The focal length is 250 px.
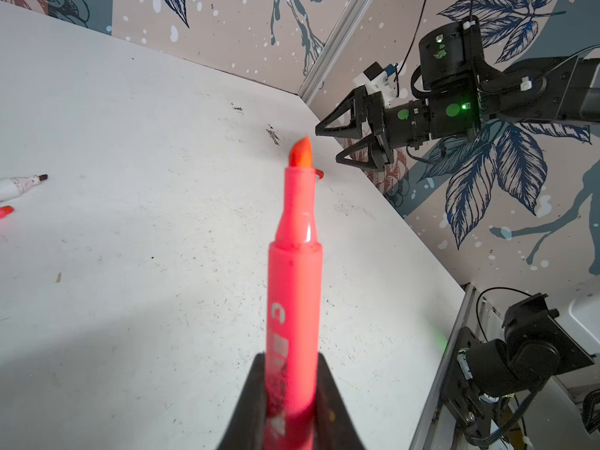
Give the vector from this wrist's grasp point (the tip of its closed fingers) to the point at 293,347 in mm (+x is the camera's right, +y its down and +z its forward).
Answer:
(4, -20, -30)

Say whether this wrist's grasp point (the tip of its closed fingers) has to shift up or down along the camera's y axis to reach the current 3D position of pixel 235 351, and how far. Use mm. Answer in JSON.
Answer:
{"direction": "down", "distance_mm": 60}

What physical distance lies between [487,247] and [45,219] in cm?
79.6

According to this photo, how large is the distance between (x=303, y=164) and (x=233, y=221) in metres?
0.28

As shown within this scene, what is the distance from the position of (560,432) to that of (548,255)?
0.30 metres

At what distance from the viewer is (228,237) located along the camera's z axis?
12.10 inches

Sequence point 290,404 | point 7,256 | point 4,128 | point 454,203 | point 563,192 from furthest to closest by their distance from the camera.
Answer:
1. point 454,203
2. point 563,192
3. point 4,128
4. point 7,256
5. point 290,404

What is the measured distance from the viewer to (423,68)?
35.5cm

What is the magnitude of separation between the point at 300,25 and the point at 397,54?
0.896 ft

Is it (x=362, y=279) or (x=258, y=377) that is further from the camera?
(x=362, y=279)

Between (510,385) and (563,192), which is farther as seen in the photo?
(563,192)

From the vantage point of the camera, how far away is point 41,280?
7.06 inches

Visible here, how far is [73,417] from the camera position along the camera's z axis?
0.15 m

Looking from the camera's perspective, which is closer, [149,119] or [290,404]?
[290,404]

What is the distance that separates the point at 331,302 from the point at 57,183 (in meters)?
0.32

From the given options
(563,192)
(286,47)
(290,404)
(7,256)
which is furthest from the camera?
(286,47)

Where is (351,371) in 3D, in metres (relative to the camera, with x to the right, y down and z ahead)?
(0.058, 0.157, 0.297)

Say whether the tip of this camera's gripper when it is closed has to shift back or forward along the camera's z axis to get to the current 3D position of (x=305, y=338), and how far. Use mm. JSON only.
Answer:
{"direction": "back", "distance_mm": 29}

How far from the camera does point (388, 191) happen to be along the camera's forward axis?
764 millimetres

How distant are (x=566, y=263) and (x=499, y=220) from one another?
13.6 centimetres

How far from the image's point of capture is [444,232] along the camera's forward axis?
68.8 centimetres

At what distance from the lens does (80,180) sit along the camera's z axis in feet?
0.79

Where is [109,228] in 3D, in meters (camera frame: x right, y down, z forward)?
(-0.181, 0.003, 0.230)

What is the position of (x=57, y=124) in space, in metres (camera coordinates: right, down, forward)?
(-0.266, -0.103, 0.262)

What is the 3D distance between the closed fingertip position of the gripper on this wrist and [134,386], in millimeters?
152

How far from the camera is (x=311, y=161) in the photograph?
0.218 feet

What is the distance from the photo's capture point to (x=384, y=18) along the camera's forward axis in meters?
0.69
